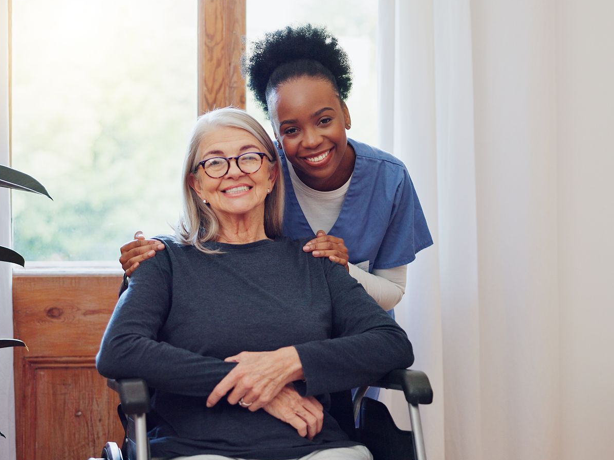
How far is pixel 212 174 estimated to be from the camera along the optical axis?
1.64m

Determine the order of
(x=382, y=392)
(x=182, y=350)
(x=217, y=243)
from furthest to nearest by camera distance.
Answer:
(x=382, y=392)
(x=217, y=243)
(x=182, y=350)

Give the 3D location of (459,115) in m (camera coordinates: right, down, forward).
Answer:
(0.50, -0.38, 2.33)

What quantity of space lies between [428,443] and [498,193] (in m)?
0.85

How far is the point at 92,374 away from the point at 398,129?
1.28 metres

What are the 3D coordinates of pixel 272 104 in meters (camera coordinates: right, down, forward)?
(-0.09, -0.33, 1.85)

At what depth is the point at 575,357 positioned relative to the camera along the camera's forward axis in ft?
8.17

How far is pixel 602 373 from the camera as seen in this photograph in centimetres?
250

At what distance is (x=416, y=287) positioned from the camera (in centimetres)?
229

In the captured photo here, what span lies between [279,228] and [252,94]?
1.58 ft

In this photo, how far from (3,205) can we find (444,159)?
141cm

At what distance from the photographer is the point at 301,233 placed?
1906 mm

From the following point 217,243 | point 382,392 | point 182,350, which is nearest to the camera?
point 182,350

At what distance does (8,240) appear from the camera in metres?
2.16

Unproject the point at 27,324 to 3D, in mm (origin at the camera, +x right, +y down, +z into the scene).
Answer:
(-900, 304, 2247)

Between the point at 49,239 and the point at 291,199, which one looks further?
the point at 49,239

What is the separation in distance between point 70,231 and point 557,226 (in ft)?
5.49

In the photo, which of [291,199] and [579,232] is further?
[579,232]

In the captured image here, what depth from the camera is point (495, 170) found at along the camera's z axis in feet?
7.87

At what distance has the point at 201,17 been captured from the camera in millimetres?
2377

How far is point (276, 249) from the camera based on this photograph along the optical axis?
167 cm

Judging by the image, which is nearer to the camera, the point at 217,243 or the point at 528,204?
the point at 217,243

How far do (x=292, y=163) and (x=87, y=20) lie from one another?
100 centimetres
